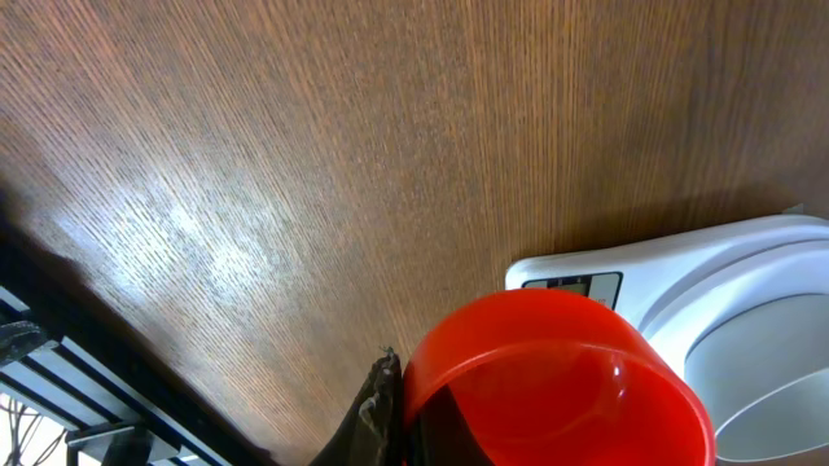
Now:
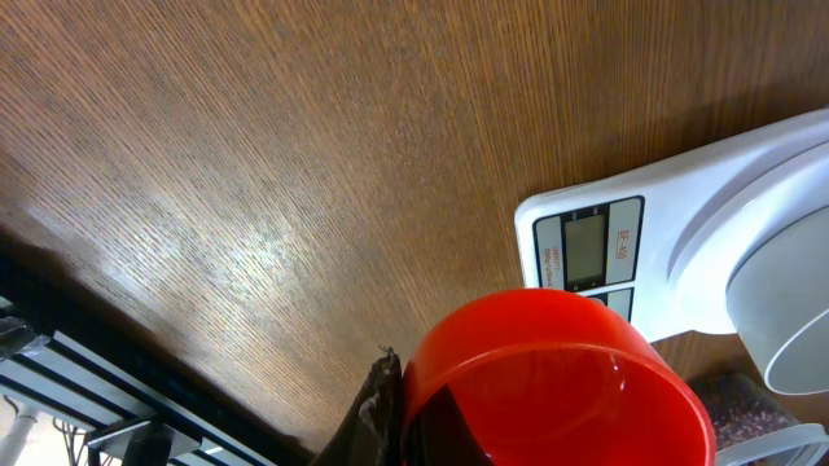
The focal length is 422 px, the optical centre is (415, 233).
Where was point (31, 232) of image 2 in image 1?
[58, 242]
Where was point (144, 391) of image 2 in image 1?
[134, 398]
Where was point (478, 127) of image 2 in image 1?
[485, 196]
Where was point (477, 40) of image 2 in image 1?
[495, 126]
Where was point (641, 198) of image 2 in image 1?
[620, 274]
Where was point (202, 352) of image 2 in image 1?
[195, 365]
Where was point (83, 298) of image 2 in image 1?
[92, 305]
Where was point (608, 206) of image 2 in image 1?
[590, 277]
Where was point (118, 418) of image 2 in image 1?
[103, 421]
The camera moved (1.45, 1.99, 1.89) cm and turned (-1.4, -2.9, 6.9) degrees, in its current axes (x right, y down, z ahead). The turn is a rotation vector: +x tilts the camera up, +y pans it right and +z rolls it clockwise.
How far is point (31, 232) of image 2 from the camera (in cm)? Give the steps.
Match in image 1: (58, 242)
Lens distortion: small
Without the rotation = (58, 242) rotated by (1.4, 2.9, -6.9) degrees = (96, 271)
Parallax in x = 96 - 31 = 65 px
Pixels from centre = 96 - 415 = -319 px
Depth = (focal length * move right - pixels from centre * move ahead) / parallax = (422 * 1.45 - (-319) * 1.89) / 65 = (611.9 - (-602.91)) / 65 = 1214.81 / 65 = 18.7 cm
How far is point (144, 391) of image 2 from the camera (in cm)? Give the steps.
Match in image 1: (134, 398)
Lens distortion: small
Without the rotation = (134, 398) rotated by (1.4, 2.9, -6.9) degrees = (186, 411)
Parallax in x = 186 - 144 = 42 px
Pixels from centre = 186 - 415 = -229 px
Depth = (focal length * move right - pixels from centre * move ahead) / parallax = (422 * 1.45 - (-229) * 1.89) / 42 = (611.9 - (-432.81)) / 42 = 1044.71 / 42 = 24.9 cm
